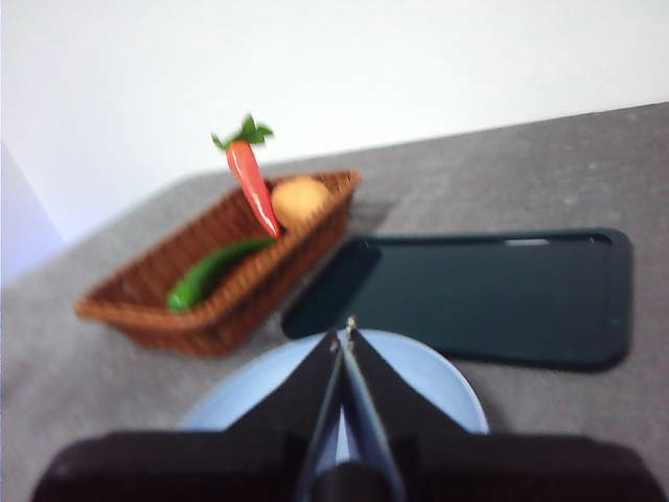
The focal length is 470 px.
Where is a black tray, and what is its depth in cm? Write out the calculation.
Pixel: (535, 298)
Opposite edges: (298, 299), (628, 299)
Size in pixels = 628 - 298 = 330 px
True size ~ 26.7 cm
Distance from the camera = focal length * true size / size in pixels = 470 * 26.7 / 330 = 38.0 cm
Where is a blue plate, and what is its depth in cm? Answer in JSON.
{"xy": [421, 366], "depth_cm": 30.5}
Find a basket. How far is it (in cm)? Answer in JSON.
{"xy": [129, 300], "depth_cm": 48.1}
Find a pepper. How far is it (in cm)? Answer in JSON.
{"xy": [205, 274], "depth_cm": 47.3}
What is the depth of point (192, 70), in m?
0.881
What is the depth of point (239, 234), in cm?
59.2
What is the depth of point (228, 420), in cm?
32.1
